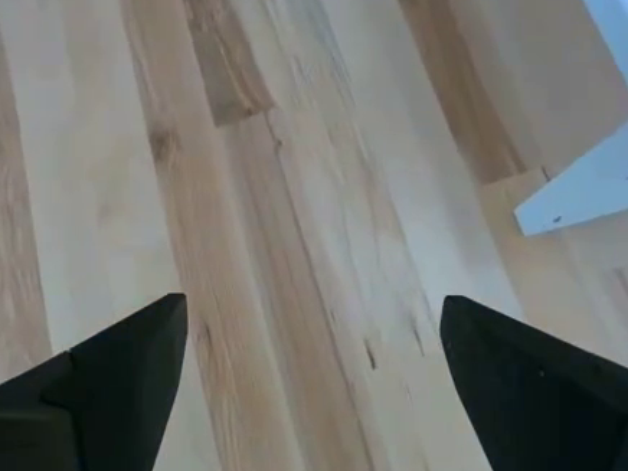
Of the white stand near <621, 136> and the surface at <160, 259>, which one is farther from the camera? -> surface at <160, 259>
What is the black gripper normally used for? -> It is used for grasping and holding objects.
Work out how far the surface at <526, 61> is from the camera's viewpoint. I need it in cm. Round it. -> 28
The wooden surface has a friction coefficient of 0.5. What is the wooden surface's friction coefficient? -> It is 0.5.
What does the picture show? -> It shows a wood-plank surface seen from above, with two black gripper fingers at the bottom and part of a pale, angular object at the right.
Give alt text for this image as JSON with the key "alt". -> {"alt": "Two black gripper fingers above a light wooden surface, with part of a white object at the right edge"}
